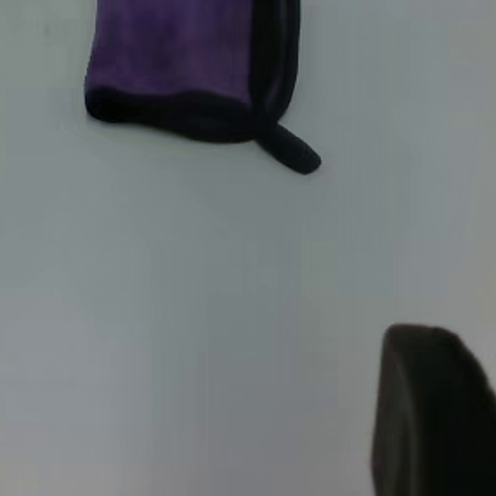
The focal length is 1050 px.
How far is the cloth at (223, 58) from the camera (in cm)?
56.6
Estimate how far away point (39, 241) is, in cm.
52.3
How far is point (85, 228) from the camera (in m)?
0.527
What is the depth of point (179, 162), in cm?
54.8
